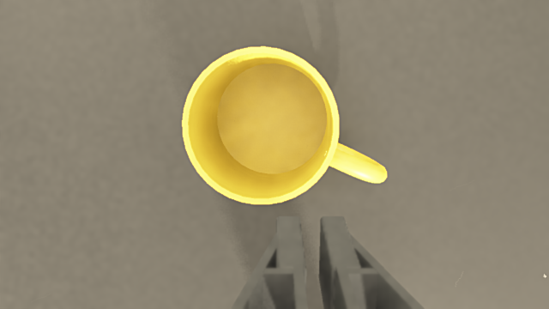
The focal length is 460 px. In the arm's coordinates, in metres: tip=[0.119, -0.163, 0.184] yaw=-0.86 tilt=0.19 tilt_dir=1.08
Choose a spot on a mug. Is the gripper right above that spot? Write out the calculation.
Mug: pixel (266, 128)
Spot straight below the gripper: (308, 180)
Offset right in the picture ≈ -0.029 m
Offset up in the picture ≈ 0.022 m
Picture right, in the arm's axes = (cos(yaw), sin(yaw)) = (cos(-0.86), sin(-0.86)) = (0.652, -0.758)
Picture up, in the arm's axes = (-sin(yaw), cos(yaw)) = (0.758, 0.652)
Move = offset right · picture right + offset up · picture up = -0.029 · (0.652, -0.758) + 0.022 · (0.758, 0.652) = (-0.002, 0.036) m
New position = tip + move = (0.119, -0.163) + (-0.002, 0.036) = (0.117, -0.127) m
Distance to move = √((-0.002)² + 0.036²) = 0.036 m
Lined up (within 0.02 m)? 0.036 ≥ 0.02, so no
